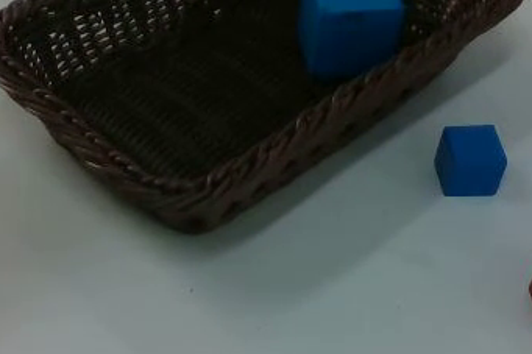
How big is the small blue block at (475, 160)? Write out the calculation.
Actual span ≈ 3.9 cm
Opposite edges: (436, 160), (506, 160)
Span in pixels = 506 − 436 = 70 px
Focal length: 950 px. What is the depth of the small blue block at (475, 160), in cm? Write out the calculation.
Depth = focal length × actual span ÷ span in pixels = 950 × 3.9 ÷ 70 = 52.9 cm
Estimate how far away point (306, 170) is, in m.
0.546
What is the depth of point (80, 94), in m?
0.580
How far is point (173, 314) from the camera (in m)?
0.487
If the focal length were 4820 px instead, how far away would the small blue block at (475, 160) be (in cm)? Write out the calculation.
Depth = focal length × actual span ÷ span in pixels = 4820 × 3.9 ÷ 70 = 268.5 cm
